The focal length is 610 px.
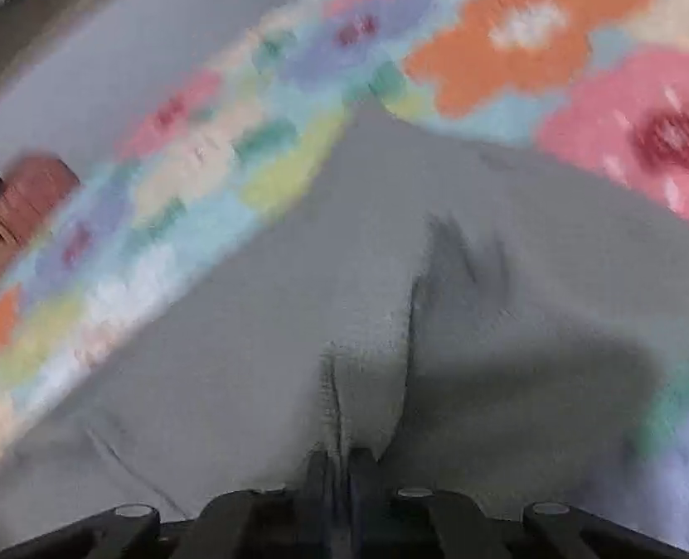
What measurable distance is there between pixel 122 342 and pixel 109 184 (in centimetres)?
32.8

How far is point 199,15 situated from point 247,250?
3.048ft

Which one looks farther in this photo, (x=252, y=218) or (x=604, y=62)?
(x=252, y=218)

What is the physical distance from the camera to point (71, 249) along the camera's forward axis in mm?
569

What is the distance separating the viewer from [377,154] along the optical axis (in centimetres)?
32.3

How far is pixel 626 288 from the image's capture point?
0.522ft

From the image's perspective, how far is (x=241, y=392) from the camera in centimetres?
26.6

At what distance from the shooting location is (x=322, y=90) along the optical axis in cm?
47.0

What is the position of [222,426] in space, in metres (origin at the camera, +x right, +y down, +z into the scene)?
(-0.053, 0.063, 0.258)

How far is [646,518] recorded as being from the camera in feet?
0.46

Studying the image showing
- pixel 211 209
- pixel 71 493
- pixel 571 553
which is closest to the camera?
pixel 571 553

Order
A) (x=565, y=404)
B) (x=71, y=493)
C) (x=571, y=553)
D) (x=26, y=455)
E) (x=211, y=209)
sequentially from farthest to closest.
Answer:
(x=211, y=209) > (x=26, y=455) > (x=71, y=493) > (x=565, y=404) > (x=571, y=553)

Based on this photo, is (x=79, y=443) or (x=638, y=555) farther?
(x=79, y=443)

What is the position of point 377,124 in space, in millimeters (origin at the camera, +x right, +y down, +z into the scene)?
(19, -89, 345)

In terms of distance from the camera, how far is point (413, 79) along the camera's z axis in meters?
0.41

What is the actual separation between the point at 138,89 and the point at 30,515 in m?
0.94

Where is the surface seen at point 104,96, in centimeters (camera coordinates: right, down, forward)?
(-43.4, -34.0, 103.3)

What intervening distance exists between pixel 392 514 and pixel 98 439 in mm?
254

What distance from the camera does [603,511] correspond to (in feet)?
0.48

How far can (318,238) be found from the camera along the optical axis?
309mm

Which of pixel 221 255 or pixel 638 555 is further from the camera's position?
pixel 221 255

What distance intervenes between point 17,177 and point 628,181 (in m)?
0.80

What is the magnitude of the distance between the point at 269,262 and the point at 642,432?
0.725 feet
